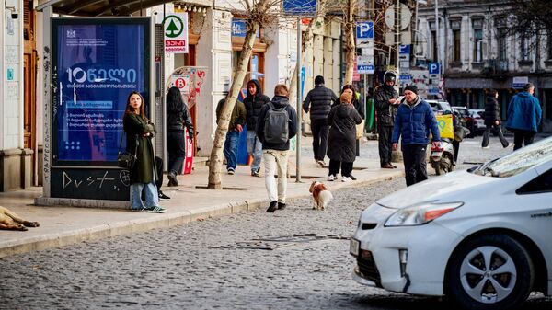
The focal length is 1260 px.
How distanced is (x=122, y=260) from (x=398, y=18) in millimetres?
23587

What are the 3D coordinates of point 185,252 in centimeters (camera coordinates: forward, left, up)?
(1323, 95, -103)

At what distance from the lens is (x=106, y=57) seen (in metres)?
17.3

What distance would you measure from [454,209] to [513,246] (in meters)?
0.50

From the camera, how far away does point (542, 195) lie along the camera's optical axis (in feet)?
29.4

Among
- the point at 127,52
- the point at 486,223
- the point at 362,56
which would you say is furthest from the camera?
the point at 362,56

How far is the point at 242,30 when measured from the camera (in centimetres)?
3180

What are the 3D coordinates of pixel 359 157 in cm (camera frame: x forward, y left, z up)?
(3219, -213, -7)

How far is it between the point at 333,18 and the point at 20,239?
3237cm

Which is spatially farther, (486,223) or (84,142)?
(84,142)

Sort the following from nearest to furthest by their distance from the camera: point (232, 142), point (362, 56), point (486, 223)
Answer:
point (486, 223) → point (232, 142) → point (362, 56)

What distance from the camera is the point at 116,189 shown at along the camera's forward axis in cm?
1739

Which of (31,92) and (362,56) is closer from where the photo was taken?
(31,92)

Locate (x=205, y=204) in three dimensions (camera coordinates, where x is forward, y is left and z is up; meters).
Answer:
(18.03, 1.01, -0.71)

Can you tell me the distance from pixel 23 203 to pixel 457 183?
32.2 feet

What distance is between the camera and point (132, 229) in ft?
50.4

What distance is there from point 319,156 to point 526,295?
1869cm

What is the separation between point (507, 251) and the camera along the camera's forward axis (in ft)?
29.1

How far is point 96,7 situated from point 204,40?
9931 mm

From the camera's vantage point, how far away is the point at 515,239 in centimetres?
894

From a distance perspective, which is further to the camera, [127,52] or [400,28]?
[400,28]

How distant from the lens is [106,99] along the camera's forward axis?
17406mm

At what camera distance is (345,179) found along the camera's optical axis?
23.3m
